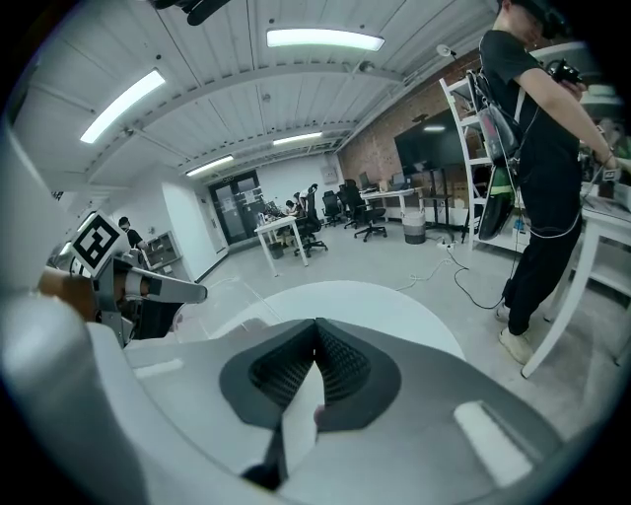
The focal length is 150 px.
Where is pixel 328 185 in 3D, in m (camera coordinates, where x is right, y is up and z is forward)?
(0.602, 2.767, 6.210)

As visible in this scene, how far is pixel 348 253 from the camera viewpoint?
2.61m

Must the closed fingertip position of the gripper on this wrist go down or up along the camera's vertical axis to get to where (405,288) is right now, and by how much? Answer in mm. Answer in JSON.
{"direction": "down", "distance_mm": 328}

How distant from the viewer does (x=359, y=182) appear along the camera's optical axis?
530.8cm

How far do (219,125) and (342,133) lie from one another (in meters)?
4.33

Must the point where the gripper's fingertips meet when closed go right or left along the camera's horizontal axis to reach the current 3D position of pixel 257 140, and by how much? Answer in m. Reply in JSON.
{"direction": "left", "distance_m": 1.635}

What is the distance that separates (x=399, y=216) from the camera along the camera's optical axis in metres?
3.78

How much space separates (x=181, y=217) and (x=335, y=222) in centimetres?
529.6

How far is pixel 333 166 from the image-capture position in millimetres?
6083

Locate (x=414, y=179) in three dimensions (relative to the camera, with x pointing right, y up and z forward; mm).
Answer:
(2220, 1582, 2828)

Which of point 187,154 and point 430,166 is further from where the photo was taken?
point 187,154

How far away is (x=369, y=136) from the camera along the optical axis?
3.89 meters

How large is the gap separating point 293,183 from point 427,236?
5.19 meters

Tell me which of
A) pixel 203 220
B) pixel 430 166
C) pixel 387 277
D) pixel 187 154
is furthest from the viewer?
pixel 203 220

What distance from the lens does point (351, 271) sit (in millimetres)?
1995

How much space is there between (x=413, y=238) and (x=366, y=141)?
3.84 meters

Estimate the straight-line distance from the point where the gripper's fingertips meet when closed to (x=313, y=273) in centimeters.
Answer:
217.4

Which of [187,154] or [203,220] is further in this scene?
[203,220]

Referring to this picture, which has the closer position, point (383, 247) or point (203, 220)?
point (383, 247)

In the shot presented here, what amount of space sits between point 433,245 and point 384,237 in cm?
108.9

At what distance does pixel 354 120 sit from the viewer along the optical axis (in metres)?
4.14

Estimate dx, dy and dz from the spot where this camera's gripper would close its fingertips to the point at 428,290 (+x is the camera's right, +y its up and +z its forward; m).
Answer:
(1.065, -0.325, 1.084)

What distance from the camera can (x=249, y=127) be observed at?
305.1 cm

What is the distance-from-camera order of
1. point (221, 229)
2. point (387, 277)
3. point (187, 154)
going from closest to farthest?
point (387, 277) < point (187, 154) < point (221, 229)

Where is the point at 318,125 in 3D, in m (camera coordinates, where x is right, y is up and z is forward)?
(0.129, 3.904, 3.961)

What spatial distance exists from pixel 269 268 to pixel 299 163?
4864 millimetres

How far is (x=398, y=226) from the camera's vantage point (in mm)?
3384
